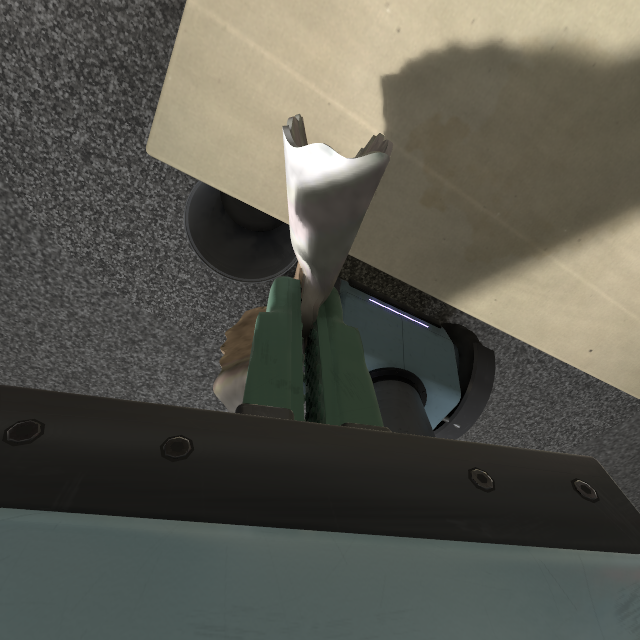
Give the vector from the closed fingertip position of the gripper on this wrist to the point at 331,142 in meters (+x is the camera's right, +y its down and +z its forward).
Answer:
(0.014, -0.102, 0.079)

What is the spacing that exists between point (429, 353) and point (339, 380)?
866 mm

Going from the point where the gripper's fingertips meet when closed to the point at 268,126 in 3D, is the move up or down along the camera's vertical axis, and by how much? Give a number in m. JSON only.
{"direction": "up", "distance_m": 0.108}

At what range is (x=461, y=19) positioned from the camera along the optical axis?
20.3cm

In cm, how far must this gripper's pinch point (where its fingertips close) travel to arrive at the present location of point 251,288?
98.4

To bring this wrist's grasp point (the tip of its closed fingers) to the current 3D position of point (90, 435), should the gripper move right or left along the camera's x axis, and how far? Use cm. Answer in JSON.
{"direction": "left", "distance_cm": 2.6}

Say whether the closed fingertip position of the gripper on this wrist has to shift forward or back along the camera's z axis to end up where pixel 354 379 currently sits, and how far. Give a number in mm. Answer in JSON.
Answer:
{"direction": "back", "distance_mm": 52}

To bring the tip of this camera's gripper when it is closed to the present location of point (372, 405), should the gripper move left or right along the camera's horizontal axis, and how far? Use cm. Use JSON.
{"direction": "right", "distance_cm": 2.0}

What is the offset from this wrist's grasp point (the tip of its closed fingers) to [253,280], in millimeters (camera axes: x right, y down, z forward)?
(-136, -78, 658)

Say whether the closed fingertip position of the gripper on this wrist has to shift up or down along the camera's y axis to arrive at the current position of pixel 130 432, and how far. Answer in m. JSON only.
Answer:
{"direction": "down", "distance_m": 0.024}

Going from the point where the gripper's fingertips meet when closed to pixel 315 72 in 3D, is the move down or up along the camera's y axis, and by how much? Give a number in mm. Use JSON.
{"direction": "up", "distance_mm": 132}

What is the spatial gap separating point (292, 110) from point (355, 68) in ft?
0.137

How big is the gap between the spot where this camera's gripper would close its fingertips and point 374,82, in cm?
14.9

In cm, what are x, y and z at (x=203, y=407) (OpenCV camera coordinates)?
(-41.7, 31.4, 135.2)

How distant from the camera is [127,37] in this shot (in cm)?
79.0

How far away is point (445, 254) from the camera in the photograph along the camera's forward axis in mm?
275

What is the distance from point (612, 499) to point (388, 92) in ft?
0.735

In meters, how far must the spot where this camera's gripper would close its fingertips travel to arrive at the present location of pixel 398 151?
0.141

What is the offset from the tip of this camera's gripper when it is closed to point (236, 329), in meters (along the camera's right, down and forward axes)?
(-0.038, 0.012, 0.051)

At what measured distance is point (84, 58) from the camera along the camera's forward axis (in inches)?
31.70
